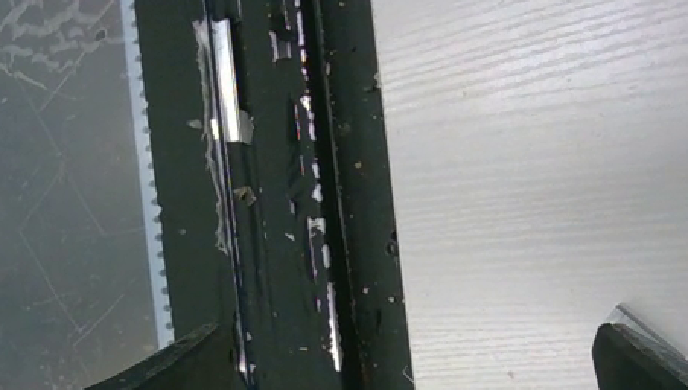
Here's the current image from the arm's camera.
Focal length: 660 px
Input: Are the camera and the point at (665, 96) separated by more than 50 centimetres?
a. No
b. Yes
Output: a. No
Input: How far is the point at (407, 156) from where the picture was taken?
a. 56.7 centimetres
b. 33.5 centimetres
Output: b. 33.5 centimetres
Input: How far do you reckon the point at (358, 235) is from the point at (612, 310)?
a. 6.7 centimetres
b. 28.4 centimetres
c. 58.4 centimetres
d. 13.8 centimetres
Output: d. 13.8 centimetres
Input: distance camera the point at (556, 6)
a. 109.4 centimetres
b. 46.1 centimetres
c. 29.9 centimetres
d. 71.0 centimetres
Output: c. 29.9 centimetres
